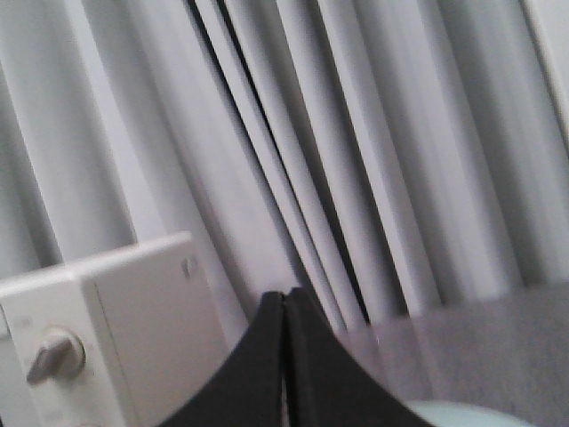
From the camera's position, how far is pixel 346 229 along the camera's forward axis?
0.632m

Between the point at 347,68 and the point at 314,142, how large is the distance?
114 mm

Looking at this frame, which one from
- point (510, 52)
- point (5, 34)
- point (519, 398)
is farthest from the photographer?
point (5, 34)

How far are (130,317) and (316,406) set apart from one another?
282 millimetres

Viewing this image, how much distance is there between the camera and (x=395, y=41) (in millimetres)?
626

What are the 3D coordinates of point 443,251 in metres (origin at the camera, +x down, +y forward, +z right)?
(0.068, 0.633, 0.225)

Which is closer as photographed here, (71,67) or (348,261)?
(348,261)

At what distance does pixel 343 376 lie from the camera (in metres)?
0.073

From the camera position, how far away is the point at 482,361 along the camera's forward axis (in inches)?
16.81

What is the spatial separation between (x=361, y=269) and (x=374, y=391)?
0.573m

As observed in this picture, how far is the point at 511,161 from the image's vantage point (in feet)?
2.004

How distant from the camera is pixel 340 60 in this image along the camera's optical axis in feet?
2.017

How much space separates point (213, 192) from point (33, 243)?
1.029ft

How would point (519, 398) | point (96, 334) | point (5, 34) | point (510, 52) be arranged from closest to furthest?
point (96, 334) → point (519, 398) → point (510, 52) → point (5, 34)

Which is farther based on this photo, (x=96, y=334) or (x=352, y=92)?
(x=352, y=92)

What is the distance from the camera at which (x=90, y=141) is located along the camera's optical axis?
717mm

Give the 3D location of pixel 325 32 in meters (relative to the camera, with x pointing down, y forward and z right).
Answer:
(-0.248, 0.632, 0.054)

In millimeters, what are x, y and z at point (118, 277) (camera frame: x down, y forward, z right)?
(53, 316, -122)

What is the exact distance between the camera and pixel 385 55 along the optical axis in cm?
63.3

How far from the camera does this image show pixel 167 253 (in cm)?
39.2

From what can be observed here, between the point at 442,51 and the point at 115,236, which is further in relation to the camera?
the point at 115,236

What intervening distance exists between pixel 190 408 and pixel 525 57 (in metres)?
0.673

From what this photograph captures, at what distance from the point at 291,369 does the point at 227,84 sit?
624mm
